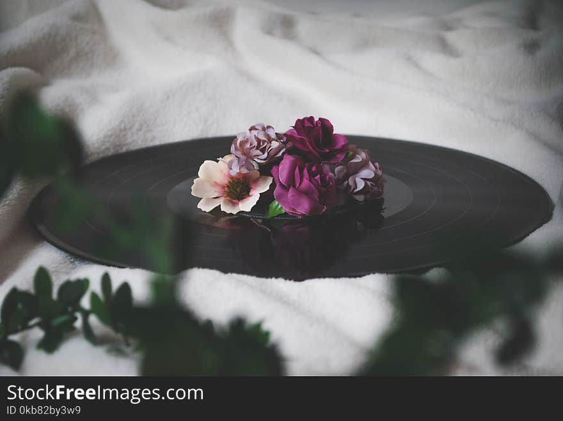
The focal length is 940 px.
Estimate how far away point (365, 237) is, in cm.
51.0
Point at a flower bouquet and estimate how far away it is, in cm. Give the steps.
Location: (289, 172)
Edges: (195, 179), (377, 166)
Size in pixels = √((377 − 195)² + (179 − 166)²) = 182 px
Actual size ≈ 10.5 cm
Depth = focal length × actual size / size in pixels = 940 × 10.5 / 182 = 54.2 cm
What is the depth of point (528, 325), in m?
0.249
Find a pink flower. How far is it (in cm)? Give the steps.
Location: (228, 187)
Edges: (192, 185), (267, 190)
Size in pixels = √((267 − 192)² + (190 − 185)²) = 75 px
Actual size ≈ 4.3 cm
Depth = focal length × actual size / size in pixels = 940 × 4.3 / 75 = 53.9 cm
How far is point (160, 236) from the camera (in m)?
0.252
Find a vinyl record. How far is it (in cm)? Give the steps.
Location: (303, 243)
Edges: (34, 216), (549, 208)
Size in pixels = √((549 − 34)² + (216 − 208)²) = 515 px
Actual size ≈ 29.5 cm
Depth = focal length × actual size / size in pixels = 940 × 29.5 / 515 = 53.8 cm
